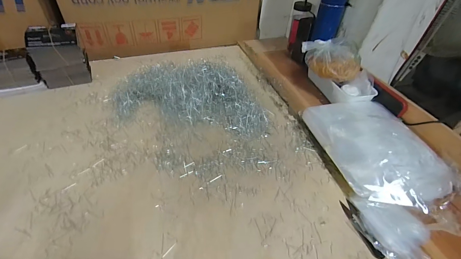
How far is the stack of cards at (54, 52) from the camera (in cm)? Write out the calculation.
Endpoints: (54, 26), (63, 87)
Actual size ≈ 15.1 cm
Apparent size = sqrt((63 - 54)^2 + (87 - 26)^2) = 62 px
Focal length ≈ 250 px
Depth = focal length * actual size / apparent size = 250 * 15.1 / 62 = 60.9 cm
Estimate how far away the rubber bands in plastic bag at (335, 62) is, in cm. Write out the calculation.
Endpoints: (304, 60), (360, 60)
Actual size ≈ 14.8 cm
Apparent size = 360 - 304 = 56 px
Depth = focal length * actual size / apparent size = 250 * 14.8 / 56 = 66.1 cm
